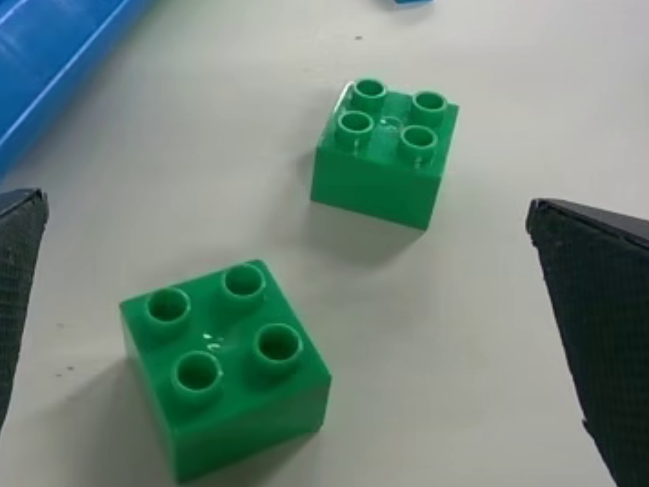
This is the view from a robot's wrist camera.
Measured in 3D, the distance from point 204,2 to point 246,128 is 3 inches.
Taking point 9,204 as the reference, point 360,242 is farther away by 4 inches.
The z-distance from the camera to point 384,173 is 7 inches.
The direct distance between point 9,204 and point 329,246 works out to 4 inches.
